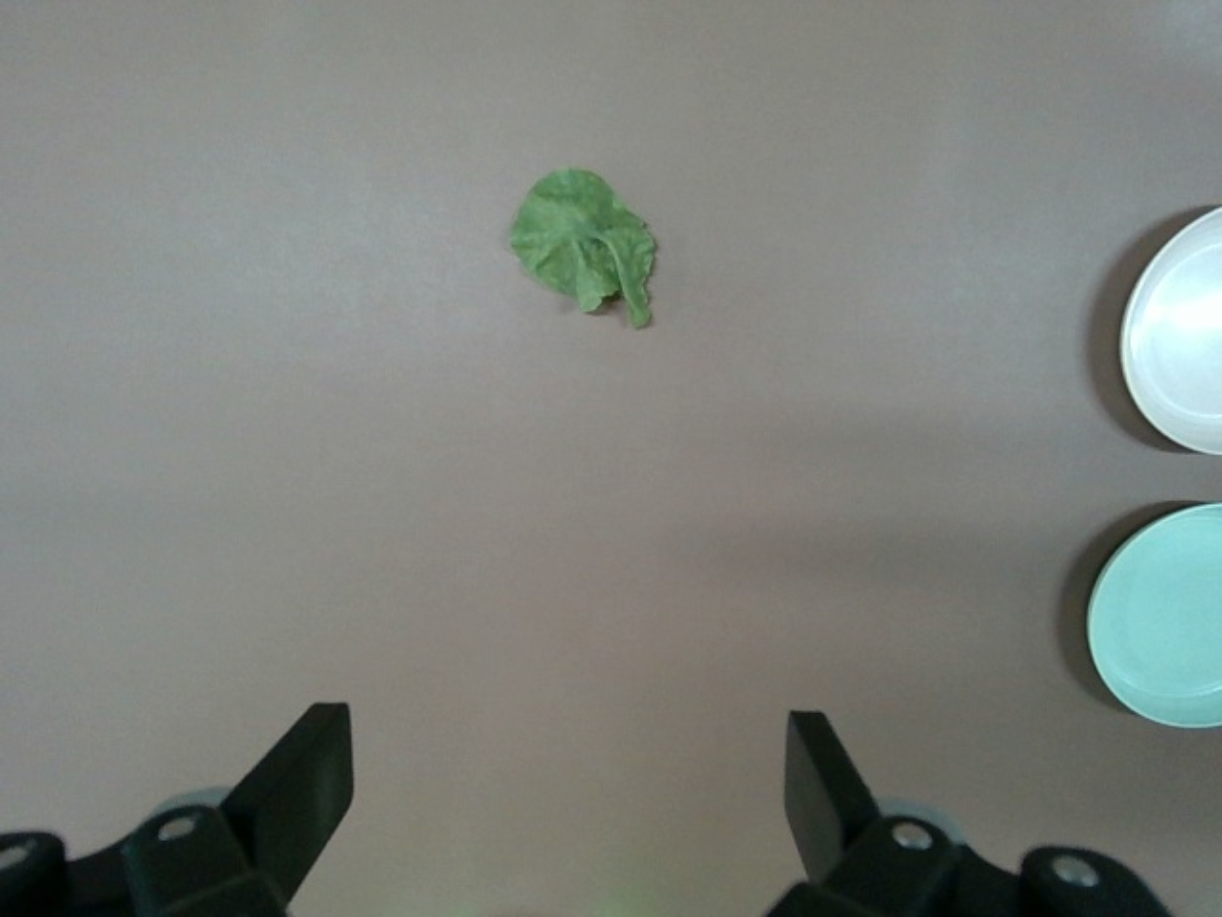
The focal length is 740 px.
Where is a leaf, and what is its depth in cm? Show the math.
Position in the image: (575, 237)
Endpoints: (530, 191), (650, 311)
Size in the image = √((650 - 530)² + (311 - 191)²) = 170 px
Real size ≈ 13.3 cm
Distance from the camera = focal length · real size / size in the image = 740 · 13.3 / 170 = 57.9 cm
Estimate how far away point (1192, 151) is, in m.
0.573
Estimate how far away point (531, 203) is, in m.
0.581
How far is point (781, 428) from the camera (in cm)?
61.5
